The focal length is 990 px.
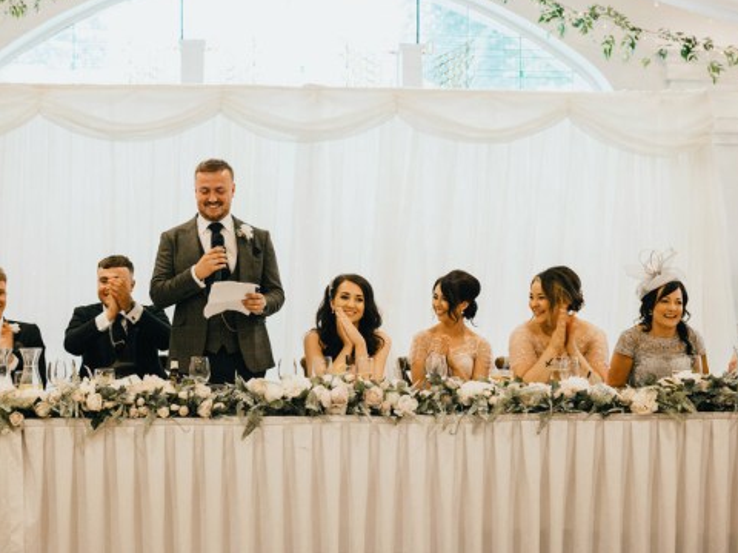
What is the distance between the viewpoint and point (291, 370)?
6.77m

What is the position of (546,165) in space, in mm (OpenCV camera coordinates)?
(1217, -764, 6826)

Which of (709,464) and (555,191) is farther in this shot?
(555,191)

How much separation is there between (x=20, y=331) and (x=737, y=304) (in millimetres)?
5339

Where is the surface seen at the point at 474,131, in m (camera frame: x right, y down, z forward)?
(0.69, -0.96, 6.55)

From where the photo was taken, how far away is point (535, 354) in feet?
16.2

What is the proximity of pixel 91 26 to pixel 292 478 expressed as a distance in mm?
5077

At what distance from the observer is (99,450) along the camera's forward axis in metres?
3.44

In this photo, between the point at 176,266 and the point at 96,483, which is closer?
the point at 96,483

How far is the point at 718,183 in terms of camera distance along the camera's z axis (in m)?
6.68

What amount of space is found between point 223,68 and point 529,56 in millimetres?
2403

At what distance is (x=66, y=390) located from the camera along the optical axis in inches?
135

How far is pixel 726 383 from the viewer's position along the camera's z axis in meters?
3.81

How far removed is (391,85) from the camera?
756cm

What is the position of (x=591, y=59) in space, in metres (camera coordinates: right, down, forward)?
(1.72, -1.68, 7.71)

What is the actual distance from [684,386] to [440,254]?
307 centimetres

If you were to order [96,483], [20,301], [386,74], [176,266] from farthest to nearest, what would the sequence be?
1. [386,74]
2. [20,301]
3. [176,266]
4. [96,483]

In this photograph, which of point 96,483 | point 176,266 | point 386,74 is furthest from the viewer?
point 386,74

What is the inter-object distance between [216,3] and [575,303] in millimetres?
4117

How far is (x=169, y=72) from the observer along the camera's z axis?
7.41m

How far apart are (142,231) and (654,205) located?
3.48 m

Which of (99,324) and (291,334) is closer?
(99,324)

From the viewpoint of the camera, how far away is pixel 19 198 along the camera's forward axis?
6391 millimetres
